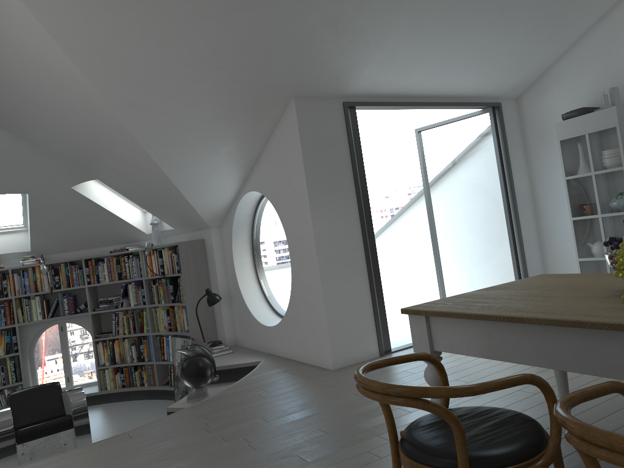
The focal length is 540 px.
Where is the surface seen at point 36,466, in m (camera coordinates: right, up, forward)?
(-1.73, -1.57, 3.40)

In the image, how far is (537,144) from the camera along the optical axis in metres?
6.20

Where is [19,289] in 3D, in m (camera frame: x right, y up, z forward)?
(-3.99, -0.97, 7.36)

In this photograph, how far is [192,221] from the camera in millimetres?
6696

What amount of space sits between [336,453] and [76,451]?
1.84 meters

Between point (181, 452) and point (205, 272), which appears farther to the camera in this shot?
point (205, 272)

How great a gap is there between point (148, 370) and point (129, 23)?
5252 millimetres

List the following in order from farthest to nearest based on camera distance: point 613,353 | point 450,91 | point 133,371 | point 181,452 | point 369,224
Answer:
point 133,371 → point 450,91 → point 369,224 → point 181,452 → point 613,353

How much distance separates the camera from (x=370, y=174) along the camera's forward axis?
2083 cm

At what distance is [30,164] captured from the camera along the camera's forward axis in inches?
250

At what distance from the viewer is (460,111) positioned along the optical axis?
19.8 m

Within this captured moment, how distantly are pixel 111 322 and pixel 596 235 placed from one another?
73.9 feet

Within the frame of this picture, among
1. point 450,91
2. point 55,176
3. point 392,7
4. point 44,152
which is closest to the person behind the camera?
point 392,7

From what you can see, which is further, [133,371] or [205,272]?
[133,371]

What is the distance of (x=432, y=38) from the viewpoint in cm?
476

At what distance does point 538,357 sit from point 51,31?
329 centimetres

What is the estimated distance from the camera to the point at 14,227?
24.7 ft

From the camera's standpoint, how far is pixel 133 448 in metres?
3.48

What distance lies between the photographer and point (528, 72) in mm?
5895

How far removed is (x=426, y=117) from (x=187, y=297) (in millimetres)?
15489

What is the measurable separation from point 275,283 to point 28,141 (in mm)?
16255

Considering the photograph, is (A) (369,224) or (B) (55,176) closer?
(A) (369,224)

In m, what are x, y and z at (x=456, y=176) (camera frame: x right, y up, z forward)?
(7.19, 2.06, 26.84)
